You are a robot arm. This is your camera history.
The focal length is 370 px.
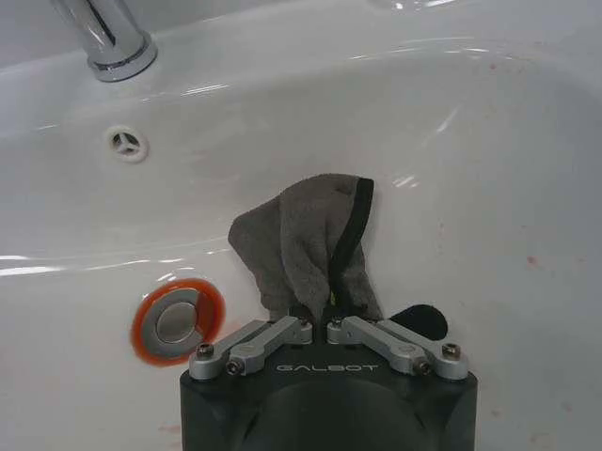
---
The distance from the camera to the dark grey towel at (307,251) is 19.8 centimetres.
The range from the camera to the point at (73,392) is 26.5 centimetres.
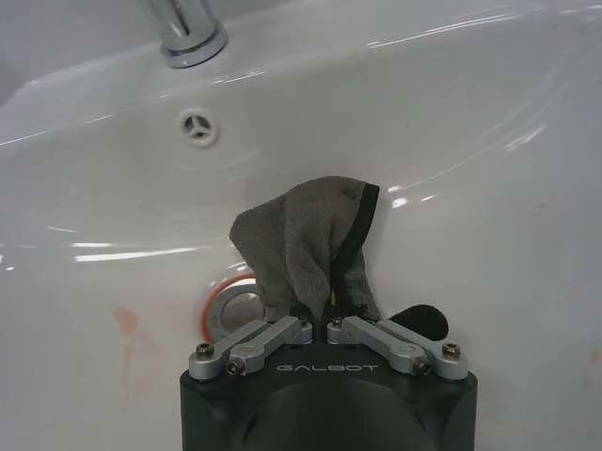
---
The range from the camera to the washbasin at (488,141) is 23.4 centimetres.
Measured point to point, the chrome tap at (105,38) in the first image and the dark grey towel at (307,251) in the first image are 19.4 centimetres apart.
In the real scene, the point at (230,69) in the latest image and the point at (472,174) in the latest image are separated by 17.3 centimetres, point to point.
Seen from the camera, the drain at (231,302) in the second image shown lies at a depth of 26.7 centimetres.
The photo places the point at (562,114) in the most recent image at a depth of 21.4 centimetres.
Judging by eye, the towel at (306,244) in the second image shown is 19.7 centimetres from the camera.
